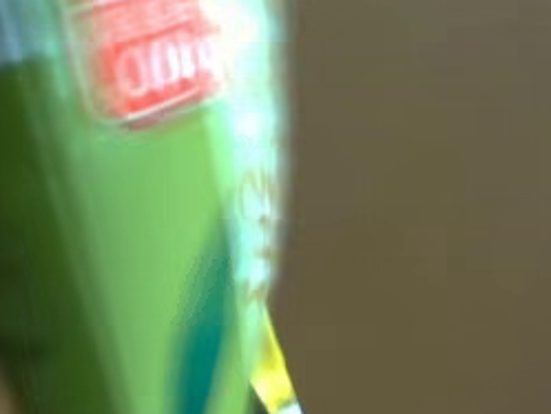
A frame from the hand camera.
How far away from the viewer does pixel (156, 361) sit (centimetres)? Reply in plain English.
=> The z-distance from the camera to pixel (156, 361) is 6.6 cm.
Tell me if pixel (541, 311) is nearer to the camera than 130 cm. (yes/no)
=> yes
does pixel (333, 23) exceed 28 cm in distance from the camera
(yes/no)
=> yes
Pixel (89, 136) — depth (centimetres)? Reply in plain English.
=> In camera coordinates, pixel (89, 136) has a depth of 5.9 cm.
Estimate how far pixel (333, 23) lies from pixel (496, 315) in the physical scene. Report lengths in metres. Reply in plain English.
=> Measured in 3D, the distance from pixel (496, 315) to pixel (333, 23) is 0.264 m.
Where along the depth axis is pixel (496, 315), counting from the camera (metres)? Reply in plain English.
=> The camera sees pixel (496, 315) at a depth of 0.528 m.
